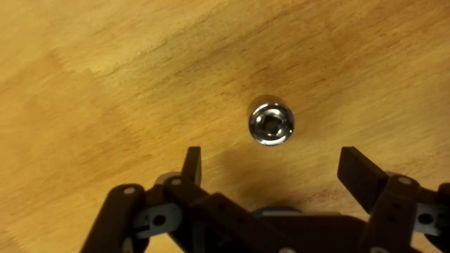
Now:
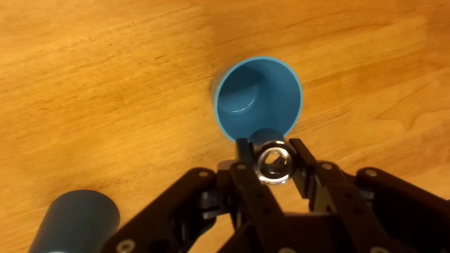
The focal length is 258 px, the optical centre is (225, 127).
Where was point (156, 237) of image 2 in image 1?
on the gripper
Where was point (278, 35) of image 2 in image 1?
out of view
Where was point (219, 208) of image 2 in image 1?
on the gripper
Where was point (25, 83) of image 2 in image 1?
[194, 60]
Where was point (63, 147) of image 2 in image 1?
[244, 148]
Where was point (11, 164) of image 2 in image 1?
hidden
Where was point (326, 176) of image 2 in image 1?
on the gripper
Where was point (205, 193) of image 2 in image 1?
on the gripper
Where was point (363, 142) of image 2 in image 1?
out of view
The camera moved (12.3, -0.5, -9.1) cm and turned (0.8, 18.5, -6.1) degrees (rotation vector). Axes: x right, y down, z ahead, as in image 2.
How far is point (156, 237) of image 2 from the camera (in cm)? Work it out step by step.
In image 1: it moves with the camera, so can't triangulate
Depth by eye ≈ 8.2 cm
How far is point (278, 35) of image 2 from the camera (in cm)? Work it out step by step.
In image 1: out of view, so can't triangulate
Depth by eye ≈ 28.2 cm
